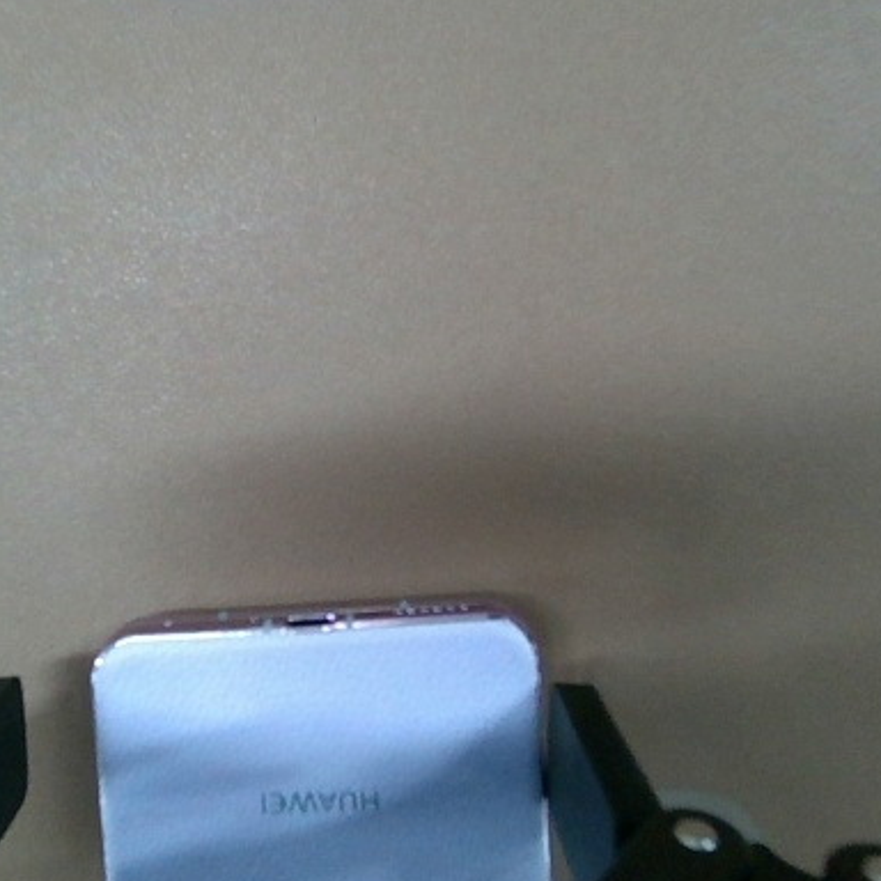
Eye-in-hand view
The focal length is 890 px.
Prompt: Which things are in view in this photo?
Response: A pale Huawei phone, the black jaws of a gripper and a plain brownish surface are in view.

Prompt: In which direction and by how much should the end effector translate sideways to align with the pale lilac-white flip phone @ (326, 746)?
Response: 0.7 centimetres to the right

Prompt: From this vantage point, how far off is the pale lilac-white flip phone @ (326, 746)?
Response: ~14.3 centimetres

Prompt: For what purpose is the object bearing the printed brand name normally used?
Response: It is normally used for making calls, sending messages and running applications.

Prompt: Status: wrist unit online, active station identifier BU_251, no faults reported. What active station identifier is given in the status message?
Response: The active station identifier is BU_251.

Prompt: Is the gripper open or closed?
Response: It is open.

